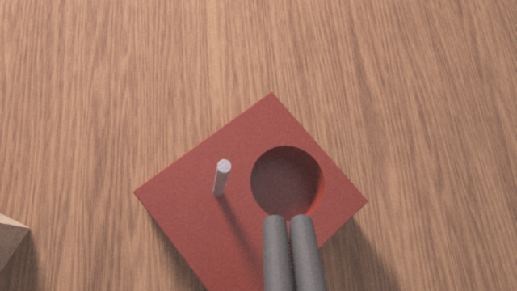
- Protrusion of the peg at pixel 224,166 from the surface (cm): 6.0 cm
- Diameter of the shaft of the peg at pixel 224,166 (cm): 0.6 cm
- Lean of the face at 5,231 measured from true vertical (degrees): 0 degrees
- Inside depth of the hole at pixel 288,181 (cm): 2.2 cm
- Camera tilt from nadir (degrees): 20 degrees
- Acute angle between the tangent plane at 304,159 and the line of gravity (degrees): 0 degrees
